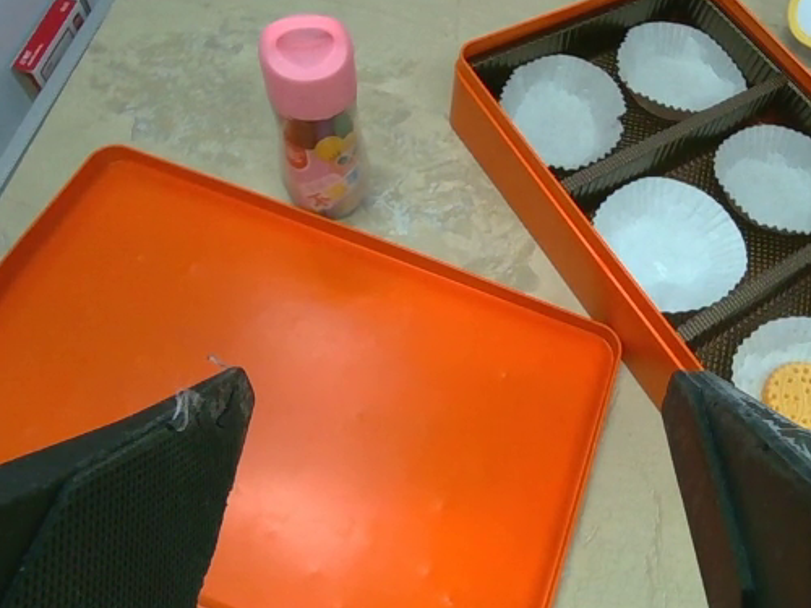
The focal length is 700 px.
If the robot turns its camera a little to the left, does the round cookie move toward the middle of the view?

no

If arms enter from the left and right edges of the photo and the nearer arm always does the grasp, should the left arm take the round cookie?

no

